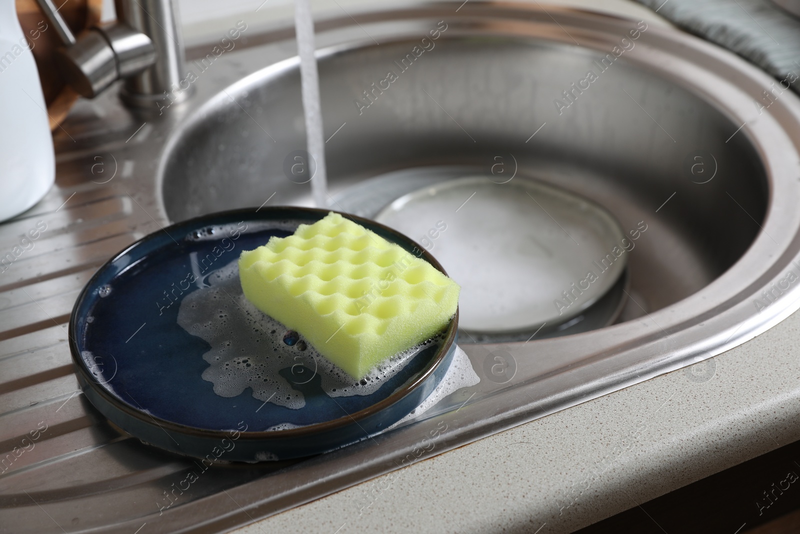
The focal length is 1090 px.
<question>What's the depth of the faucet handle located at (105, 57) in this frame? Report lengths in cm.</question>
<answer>~70.9 centimetres</answer>
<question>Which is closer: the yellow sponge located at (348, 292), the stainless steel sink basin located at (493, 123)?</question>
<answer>the yellow sponge</answer>
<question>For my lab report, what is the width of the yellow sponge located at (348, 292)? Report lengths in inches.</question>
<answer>~2.6 inches</answer>
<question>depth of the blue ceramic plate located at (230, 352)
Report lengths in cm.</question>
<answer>~53.3 centimetres</answer>
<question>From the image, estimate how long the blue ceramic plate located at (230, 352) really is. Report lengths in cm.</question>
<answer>~17.4 centimetres</answer>
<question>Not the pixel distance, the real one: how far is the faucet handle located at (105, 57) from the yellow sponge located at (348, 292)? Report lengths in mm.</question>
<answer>~287 millimetres</answer>
